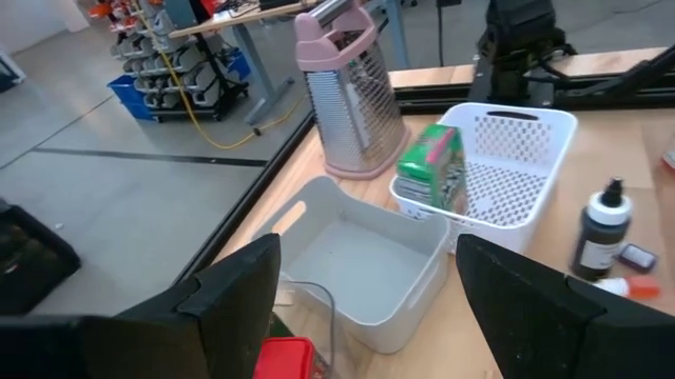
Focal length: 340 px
1. Does pointing the jaws straight at the grey bin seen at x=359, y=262 require an upward or a downward shift in the gripper camera image?
down
2. The grey bin: how far in front of the fingers, along the direction the hand points, in inches?
10.8
